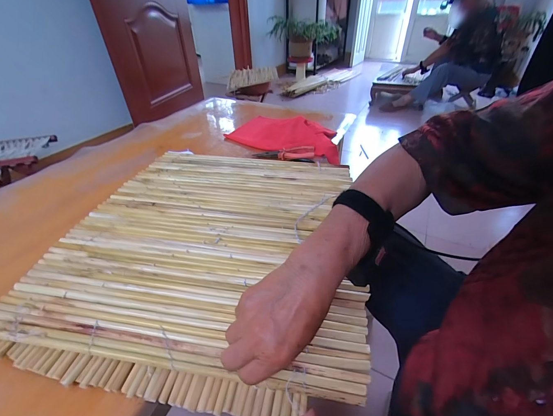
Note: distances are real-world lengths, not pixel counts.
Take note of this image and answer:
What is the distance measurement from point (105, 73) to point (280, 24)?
144.2 cm

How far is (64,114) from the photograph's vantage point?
4.481 ft

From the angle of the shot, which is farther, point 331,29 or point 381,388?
point 331,29

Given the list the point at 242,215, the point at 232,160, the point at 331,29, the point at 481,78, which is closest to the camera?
the point at 242,215

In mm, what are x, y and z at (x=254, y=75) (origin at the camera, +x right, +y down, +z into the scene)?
(-141, -830, 1679)

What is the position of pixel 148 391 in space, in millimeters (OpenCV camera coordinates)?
(-130, 186, 273)

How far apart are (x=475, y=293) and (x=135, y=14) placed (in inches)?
67.79

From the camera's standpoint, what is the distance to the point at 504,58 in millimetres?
1594

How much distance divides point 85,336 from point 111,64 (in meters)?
1.481

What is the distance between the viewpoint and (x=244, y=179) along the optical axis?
0.545m

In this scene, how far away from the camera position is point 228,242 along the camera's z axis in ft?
1.360

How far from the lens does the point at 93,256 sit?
1.274 feet

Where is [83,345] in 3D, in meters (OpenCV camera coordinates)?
(-0.212, 0.151, 0.296)

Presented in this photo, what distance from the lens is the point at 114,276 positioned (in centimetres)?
36.4

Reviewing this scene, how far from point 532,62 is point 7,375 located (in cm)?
199.8

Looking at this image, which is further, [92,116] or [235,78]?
[235,78]

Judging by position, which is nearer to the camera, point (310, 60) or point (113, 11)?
point (113, 11)

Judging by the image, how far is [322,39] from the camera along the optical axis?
2.158 meters

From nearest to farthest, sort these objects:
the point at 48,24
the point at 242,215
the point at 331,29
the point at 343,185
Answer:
the point at 242,215 → the point at 343,185 → the point at 48,24 → the point at 331,29

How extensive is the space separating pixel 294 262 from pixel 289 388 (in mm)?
128

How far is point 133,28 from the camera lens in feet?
4.422

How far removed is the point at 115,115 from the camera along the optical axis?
148.4cm

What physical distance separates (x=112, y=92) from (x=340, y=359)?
1.645 m
